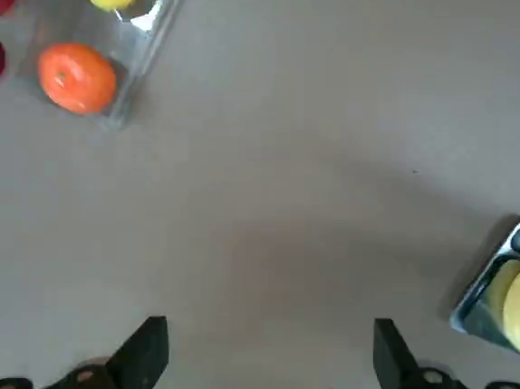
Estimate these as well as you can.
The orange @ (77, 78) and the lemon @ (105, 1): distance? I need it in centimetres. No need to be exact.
Somewhere around 9 cm.
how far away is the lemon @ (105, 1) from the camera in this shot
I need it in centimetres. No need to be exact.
37 cm or so.
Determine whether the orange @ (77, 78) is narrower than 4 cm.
Nope
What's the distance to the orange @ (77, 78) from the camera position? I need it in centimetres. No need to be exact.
Looks like 39 cm.
